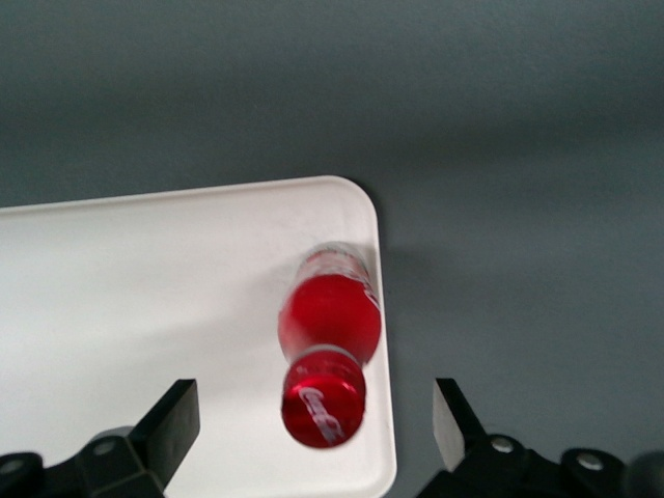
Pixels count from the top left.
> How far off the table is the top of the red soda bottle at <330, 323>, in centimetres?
Its top is 18.9 centimetres up.
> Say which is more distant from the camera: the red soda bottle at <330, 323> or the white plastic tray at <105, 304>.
The white plastic tray, I'd say.
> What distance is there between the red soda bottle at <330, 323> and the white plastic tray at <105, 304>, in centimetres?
Around 21.6 centimetres, point to point.
